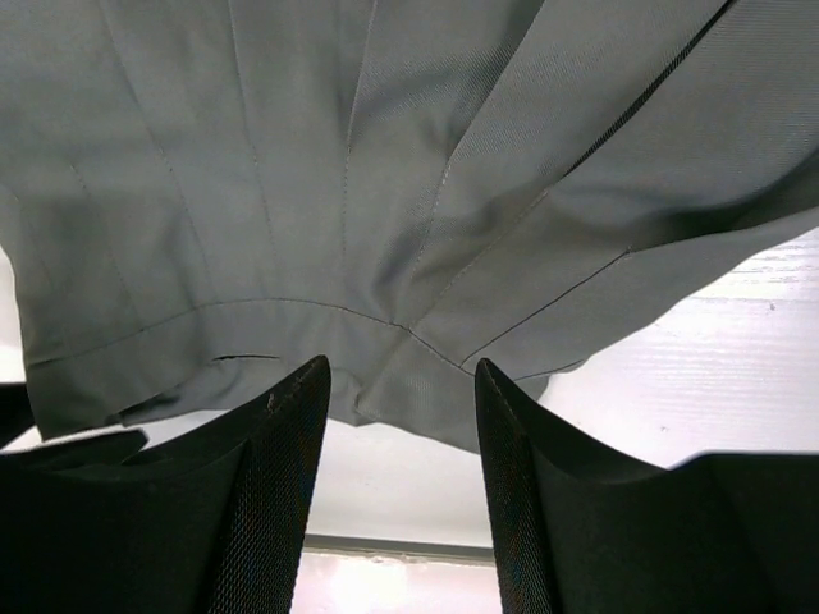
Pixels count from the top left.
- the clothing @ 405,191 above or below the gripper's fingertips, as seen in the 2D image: above
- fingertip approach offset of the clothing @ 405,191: 106 mm
